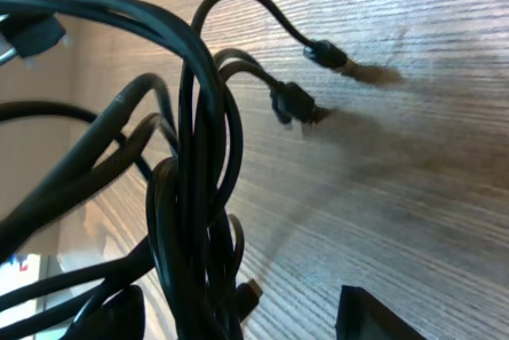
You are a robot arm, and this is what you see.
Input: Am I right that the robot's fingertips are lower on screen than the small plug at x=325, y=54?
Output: Yes.
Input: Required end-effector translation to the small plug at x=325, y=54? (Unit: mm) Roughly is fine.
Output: Right: 40 mm / up: 44 mm / forward: 130 mm.
